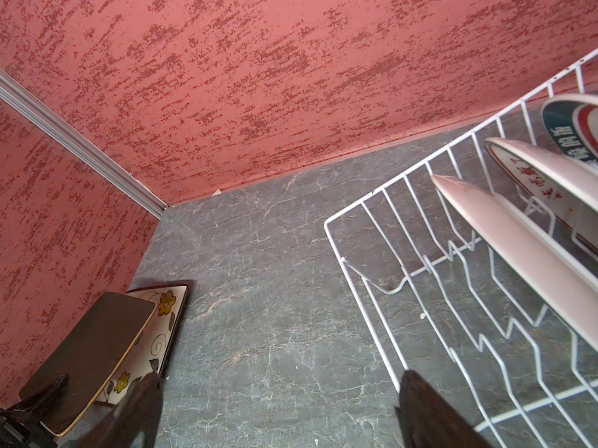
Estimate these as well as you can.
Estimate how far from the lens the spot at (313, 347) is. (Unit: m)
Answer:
It's roughly 0.39 m from the lens.
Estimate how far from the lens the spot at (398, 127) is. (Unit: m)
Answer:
It's roughly 0.52 m from the lens.
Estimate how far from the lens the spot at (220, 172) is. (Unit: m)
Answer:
It's roughly 0.70 m from the lens.
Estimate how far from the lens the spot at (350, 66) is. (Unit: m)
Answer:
It's roughly 0.45 m from the lens.
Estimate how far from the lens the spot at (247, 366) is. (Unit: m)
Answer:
It's roughly 0.42 m from the lens.
